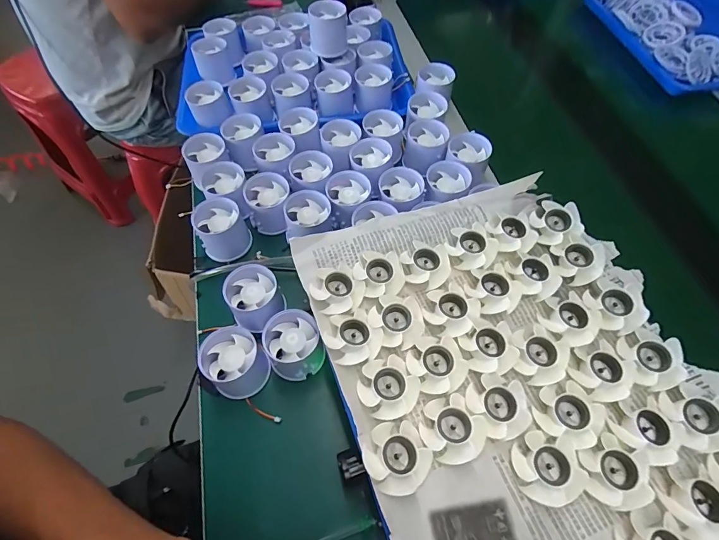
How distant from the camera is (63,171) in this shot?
1318 millimetres

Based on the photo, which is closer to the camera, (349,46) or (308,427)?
(308,427)

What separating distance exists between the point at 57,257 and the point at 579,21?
6.366 feet

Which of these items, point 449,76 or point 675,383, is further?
point 449,76

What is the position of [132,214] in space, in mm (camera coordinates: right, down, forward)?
(-818, -202, 1407)

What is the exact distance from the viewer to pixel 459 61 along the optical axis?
142.6 cm

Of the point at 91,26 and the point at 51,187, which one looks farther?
the point at 51,187

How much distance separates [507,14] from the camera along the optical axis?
1.199 m

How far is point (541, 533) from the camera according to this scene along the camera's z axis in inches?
9.70

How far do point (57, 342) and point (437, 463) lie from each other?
2.056 metres

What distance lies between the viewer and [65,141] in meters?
1.193

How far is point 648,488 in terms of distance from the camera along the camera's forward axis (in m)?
0.244

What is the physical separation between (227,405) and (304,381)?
0.262 ft

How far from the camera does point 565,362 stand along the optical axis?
29.3cm

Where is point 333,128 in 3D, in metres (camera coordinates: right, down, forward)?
(-0.034, -0.182, 0.500)

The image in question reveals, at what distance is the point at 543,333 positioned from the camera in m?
0.298

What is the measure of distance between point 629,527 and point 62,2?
1.074 meters

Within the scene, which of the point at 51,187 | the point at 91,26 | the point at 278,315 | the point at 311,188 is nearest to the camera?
the point at 278,315

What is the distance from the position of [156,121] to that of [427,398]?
0.884m

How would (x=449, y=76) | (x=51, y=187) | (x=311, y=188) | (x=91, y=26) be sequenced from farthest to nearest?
1. (x=51, y=187)
2. (x=91, y=26)
3. (x=449, y=76)
4. (x=311, y=188)

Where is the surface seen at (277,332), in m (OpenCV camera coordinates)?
(-0.078, 0.059, 0.371)

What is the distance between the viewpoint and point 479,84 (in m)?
1.564

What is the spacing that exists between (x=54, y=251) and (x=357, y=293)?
5.883ft
